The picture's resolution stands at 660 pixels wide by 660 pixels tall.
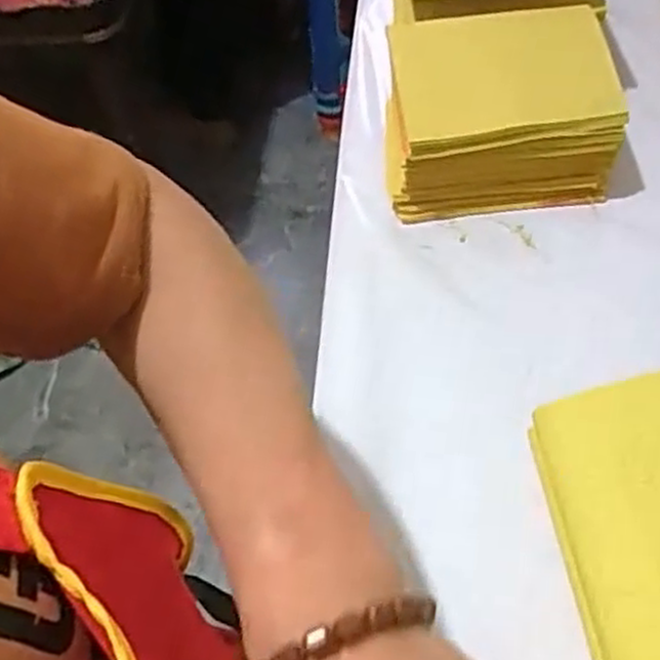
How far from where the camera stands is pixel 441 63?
2.051ft

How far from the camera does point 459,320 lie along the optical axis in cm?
58.7

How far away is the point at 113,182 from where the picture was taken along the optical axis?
296 mm

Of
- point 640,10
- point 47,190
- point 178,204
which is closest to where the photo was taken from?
point 47,190

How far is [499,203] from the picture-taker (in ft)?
1.98

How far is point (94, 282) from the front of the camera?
276 mm

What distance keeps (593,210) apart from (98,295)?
1.431 ft

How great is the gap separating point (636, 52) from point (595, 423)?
473 millimetres

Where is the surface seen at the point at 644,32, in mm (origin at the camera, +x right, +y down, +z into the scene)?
(313, -297, 759)

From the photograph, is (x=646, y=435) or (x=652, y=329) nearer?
(x=646, y=435)

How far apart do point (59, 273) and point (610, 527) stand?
0.30m

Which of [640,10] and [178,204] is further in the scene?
[640,10]

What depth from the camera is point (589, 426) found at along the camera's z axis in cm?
43.5

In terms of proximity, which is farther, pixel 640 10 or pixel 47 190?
pixel 640 10

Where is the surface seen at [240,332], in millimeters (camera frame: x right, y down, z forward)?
(-34, 1, 314)

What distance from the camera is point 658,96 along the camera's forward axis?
698 mm

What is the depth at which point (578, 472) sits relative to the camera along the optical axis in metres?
0.43

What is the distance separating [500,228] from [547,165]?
0.06 m

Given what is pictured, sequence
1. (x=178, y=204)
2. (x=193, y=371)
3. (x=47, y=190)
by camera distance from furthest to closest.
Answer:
(x=178, y=204) > (x=193, y=371) > (x=47, y=190)

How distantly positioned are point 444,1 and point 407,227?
179mm

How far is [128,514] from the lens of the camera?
0.844 feet

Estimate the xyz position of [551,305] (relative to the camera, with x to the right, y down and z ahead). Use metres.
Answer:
(0.160, -0.018, 0.566)

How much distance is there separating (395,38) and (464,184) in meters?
0.13
